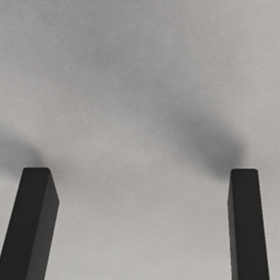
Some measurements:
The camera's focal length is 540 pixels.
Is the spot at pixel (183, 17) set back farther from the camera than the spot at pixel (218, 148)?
Nope.
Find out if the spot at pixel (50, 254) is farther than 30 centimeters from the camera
Nope.
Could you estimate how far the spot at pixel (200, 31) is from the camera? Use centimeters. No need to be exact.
10 centimeters.
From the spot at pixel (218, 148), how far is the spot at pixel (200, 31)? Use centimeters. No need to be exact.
3 centimeters.
